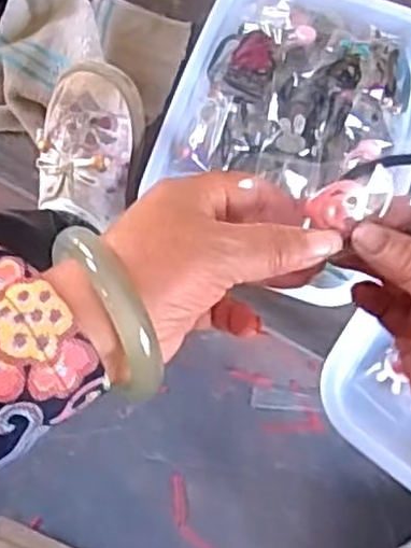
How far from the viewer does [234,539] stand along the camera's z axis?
0.826 meters

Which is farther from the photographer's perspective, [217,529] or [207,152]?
[217,529]

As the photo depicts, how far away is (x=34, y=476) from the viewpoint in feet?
2.656

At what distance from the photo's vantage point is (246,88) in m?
0.644

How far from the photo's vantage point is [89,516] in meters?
0.819

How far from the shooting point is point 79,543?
81.2 cm

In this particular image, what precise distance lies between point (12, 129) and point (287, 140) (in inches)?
10.72

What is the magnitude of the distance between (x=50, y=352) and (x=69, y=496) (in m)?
0.598

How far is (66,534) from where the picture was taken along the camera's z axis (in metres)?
0.811

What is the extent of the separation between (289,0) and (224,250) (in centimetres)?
45.6

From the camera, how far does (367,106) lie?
652 millimetres

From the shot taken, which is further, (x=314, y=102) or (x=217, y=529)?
(x=217, y=529)

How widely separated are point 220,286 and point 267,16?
0.445 metres

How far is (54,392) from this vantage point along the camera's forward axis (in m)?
0.271

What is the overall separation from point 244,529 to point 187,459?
92mm

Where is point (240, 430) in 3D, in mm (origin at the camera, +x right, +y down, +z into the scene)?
(37, 170, 846)

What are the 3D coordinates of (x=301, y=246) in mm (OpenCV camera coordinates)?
(40, -13, 317)

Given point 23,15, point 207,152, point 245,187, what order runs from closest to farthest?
point 245,187
point 207,152
point 23,15

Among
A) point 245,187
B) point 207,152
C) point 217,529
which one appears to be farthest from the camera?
point 217,529

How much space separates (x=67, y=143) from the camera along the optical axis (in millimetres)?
627

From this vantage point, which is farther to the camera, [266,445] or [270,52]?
[266,445]

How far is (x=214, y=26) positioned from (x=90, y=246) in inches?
17.14

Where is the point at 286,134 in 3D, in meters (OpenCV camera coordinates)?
(0.068, -0.118, 0.614)
